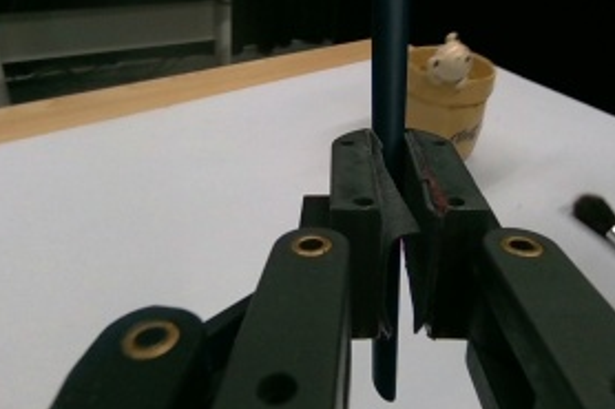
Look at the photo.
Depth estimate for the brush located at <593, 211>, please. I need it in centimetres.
Maybe 33.3 centimetres.
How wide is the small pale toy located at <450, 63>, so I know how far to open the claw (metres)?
roughly 0.028 metres
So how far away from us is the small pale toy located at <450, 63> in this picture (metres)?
0.319 metres.
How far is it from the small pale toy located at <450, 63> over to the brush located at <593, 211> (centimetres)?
Around 14.5 centimetres, point to point.
